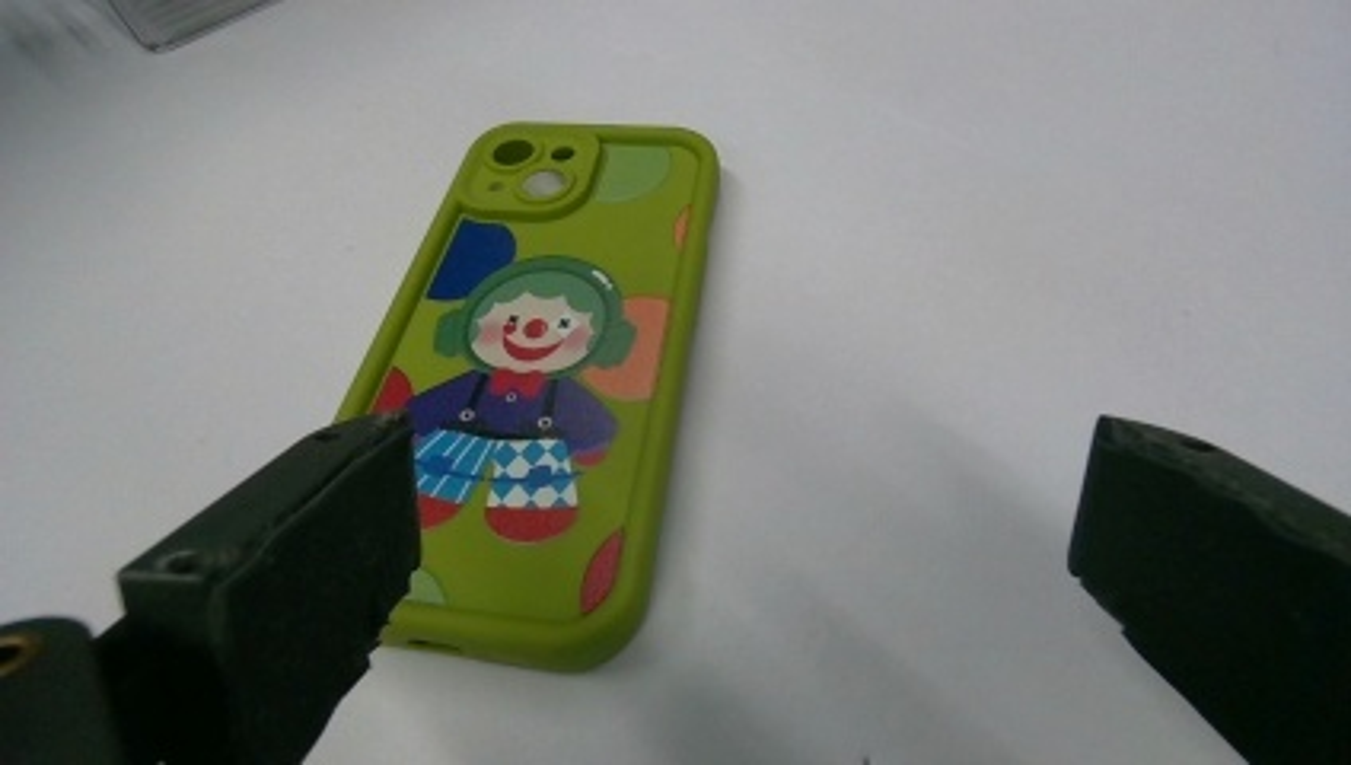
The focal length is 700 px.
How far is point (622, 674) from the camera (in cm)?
13.1
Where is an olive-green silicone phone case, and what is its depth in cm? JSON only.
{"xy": [527, 355], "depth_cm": 16.1}
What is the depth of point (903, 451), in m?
0.152
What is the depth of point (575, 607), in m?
0.127
